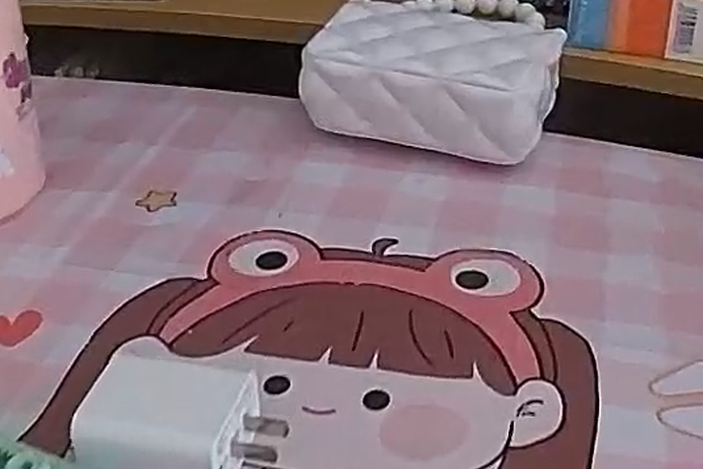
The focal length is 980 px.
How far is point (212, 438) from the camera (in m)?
0.291
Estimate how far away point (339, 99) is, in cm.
47.3
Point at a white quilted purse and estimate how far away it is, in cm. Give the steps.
Position in the image: (386, 71)
Edge pixels: (303, 60), (552, 100)
Size in the image = √((552 − 303)² + (100 − 60)²) = 252 px
Actual size ≈ 12.4 cm
Depth = focal length × actual size ÷ size in the image = 980 × 12.4 ÷ 252 = 48.2 cm
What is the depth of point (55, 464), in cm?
28.8
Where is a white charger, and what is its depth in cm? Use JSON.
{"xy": [160, 421], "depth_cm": 29.5}
